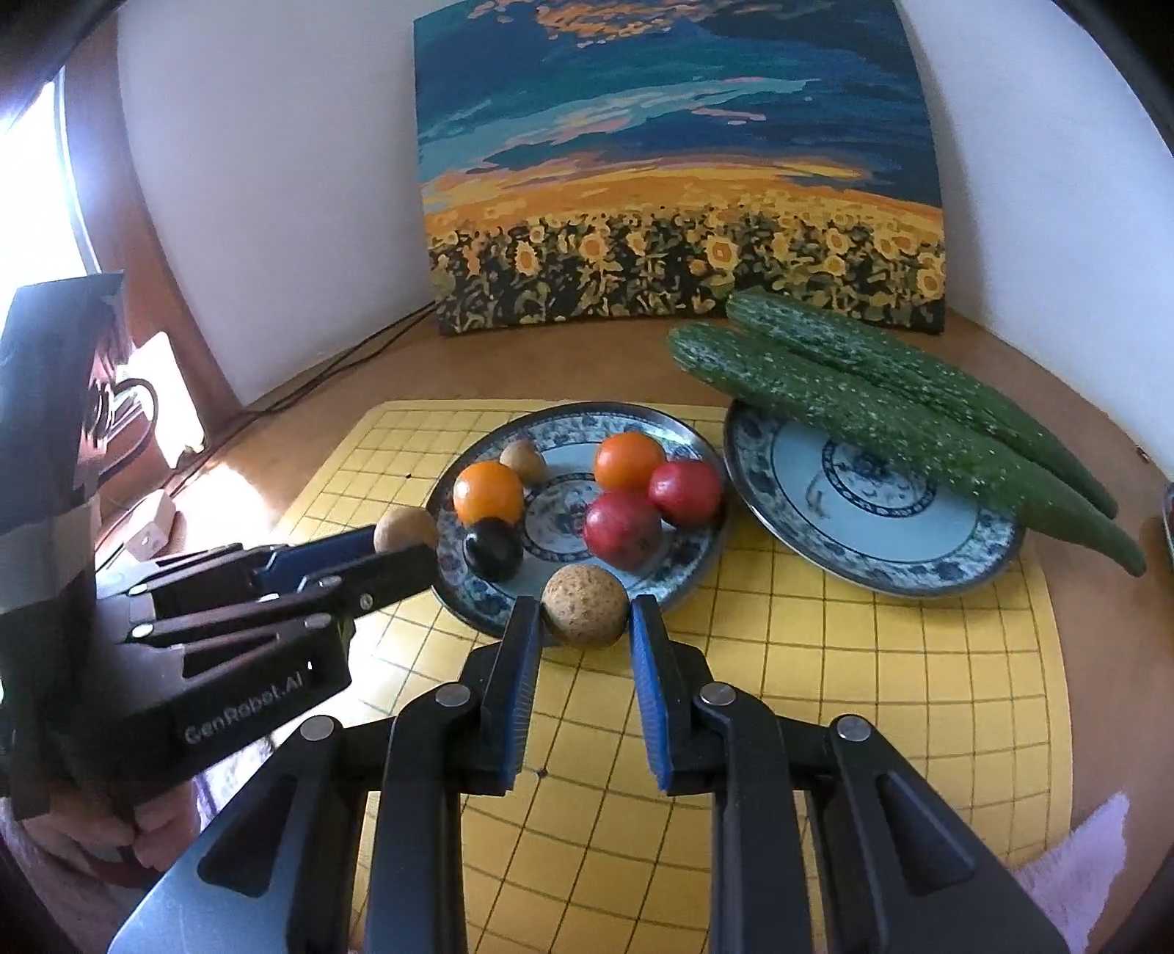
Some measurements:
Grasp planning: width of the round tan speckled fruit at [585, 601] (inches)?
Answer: Around 0.9 inches, I'd say.
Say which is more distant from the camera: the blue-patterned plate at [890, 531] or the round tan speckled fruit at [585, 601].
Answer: The blue-patterned plate is further away.
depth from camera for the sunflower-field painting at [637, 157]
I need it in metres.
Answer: About 0.304 metres.
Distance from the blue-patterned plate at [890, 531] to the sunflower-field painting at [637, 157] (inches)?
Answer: approx 13.5 inches
